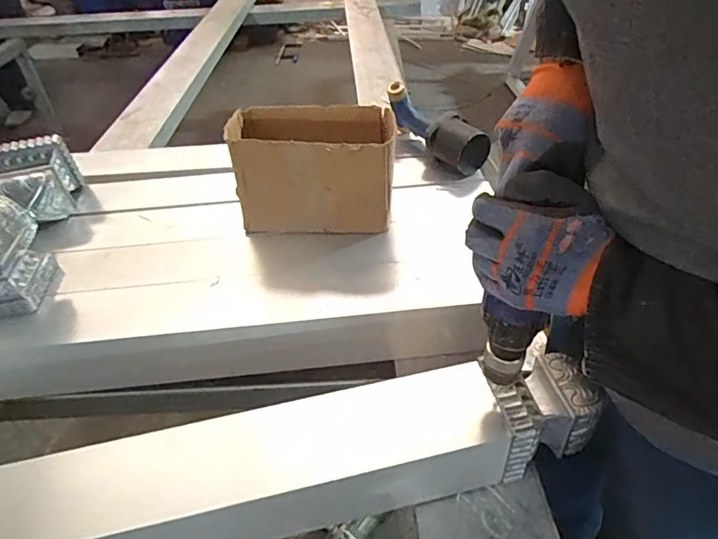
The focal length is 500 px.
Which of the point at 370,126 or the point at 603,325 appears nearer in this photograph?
the point at 603,325

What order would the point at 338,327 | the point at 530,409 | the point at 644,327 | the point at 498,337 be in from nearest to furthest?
the point at 644,327 → the point at 498,337 → the point at 530,409 → the point at 338,327

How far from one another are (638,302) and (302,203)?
51.4 cm

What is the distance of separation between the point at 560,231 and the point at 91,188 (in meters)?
0.889

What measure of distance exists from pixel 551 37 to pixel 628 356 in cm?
27.4

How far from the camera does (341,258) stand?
76.2 centimetres

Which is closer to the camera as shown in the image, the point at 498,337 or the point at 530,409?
the point at 498,337

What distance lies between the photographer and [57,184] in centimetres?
82.6

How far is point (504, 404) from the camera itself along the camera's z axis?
0.548 meters

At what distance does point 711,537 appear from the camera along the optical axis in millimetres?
476

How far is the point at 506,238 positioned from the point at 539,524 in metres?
0.351

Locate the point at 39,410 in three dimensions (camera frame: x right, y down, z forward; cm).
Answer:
(-49.2, 21.6, 80.3)

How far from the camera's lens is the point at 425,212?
2.990 ft

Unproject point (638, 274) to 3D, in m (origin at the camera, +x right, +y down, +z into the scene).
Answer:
(0.205, 0.003, 0.356)

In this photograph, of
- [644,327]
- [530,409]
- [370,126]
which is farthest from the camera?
[370,126]

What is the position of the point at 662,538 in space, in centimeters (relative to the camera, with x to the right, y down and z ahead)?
(32.1, 28.3, 52.4)

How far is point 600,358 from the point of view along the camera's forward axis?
388mm

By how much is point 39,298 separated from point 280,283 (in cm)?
33.2

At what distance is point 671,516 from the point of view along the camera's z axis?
1.670 ft

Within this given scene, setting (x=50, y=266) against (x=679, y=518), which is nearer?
(x=679, y=518)

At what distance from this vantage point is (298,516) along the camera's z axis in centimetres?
52.4

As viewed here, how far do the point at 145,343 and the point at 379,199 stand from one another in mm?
371

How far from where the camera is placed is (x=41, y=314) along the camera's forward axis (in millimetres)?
720
